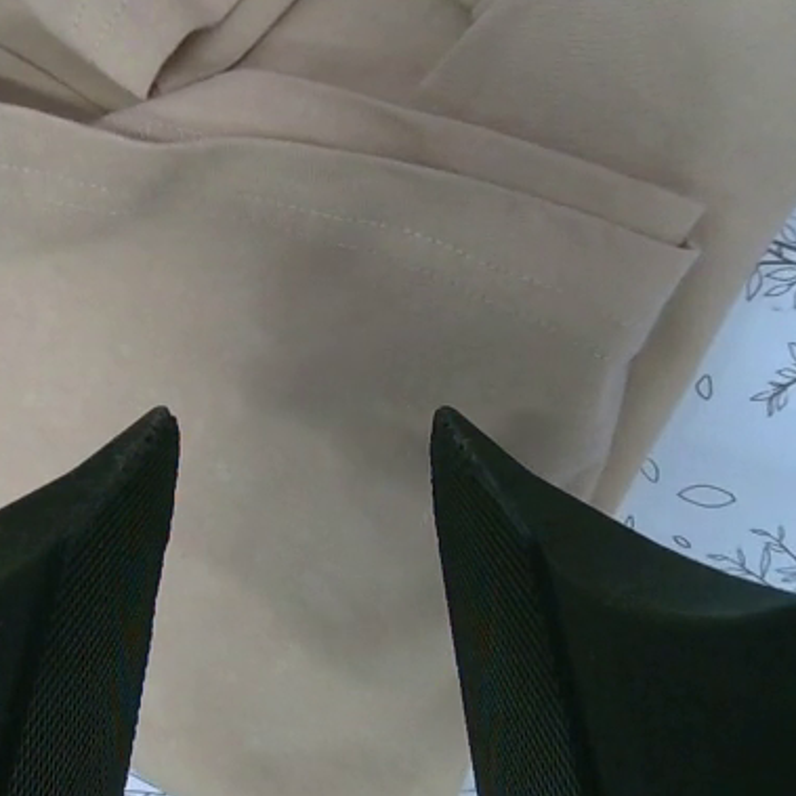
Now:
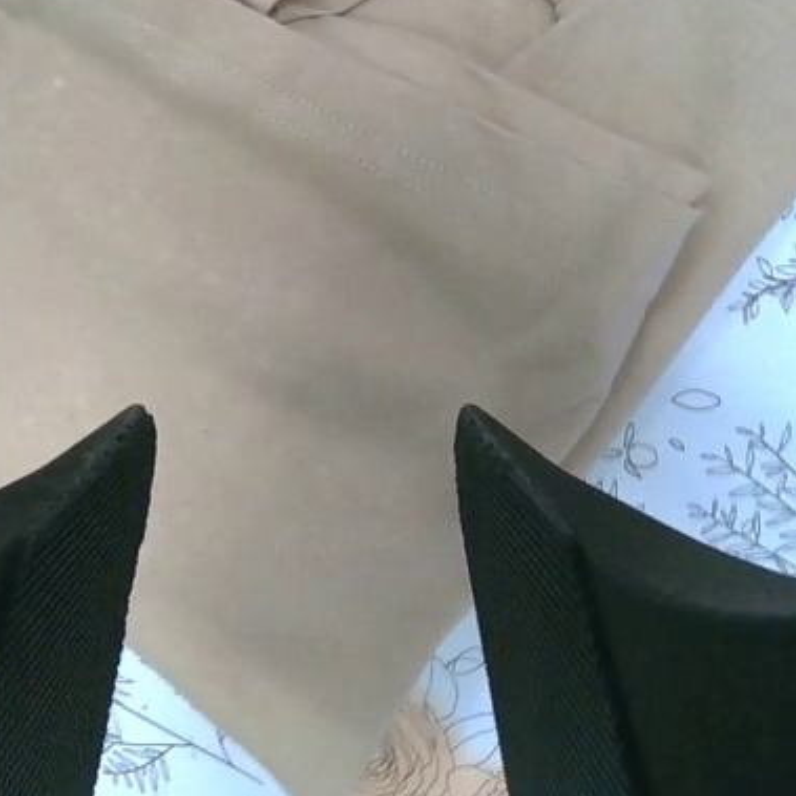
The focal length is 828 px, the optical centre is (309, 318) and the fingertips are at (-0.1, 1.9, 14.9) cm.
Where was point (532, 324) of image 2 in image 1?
[504, 394]
